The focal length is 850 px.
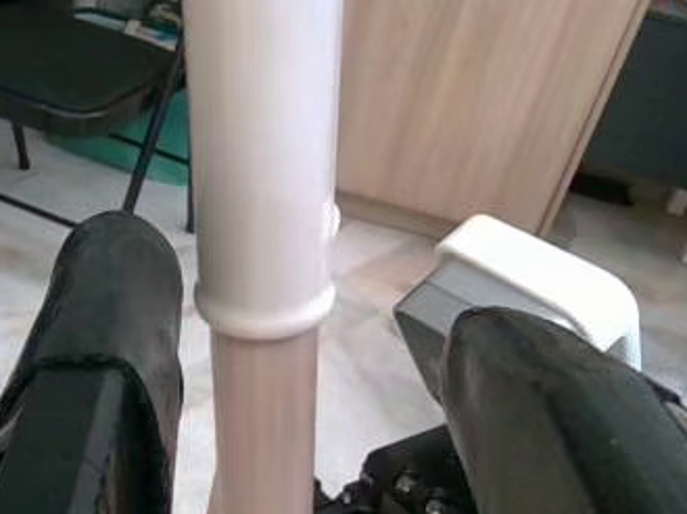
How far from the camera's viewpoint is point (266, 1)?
0.089 meters

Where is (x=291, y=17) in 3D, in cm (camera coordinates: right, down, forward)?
(-0.6, -2.6, 9.2)

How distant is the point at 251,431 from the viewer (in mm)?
134

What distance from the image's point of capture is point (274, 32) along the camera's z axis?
0.303 feet

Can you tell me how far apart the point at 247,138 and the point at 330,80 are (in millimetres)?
13

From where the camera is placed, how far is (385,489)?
0.660 ft

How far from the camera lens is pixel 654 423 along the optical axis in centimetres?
7.2

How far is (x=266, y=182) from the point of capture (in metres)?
0.103

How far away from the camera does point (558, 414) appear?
74 millimetres

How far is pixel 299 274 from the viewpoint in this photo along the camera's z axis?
0.363 ft

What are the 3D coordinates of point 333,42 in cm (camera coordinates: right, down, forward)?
(-0.1, -2.5, 10.1)

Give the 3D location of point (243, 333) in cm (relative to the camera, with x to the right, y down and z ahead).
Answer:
(-1.4, 1.1, 11.6)

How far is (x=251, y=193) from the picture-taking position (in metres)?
0.104
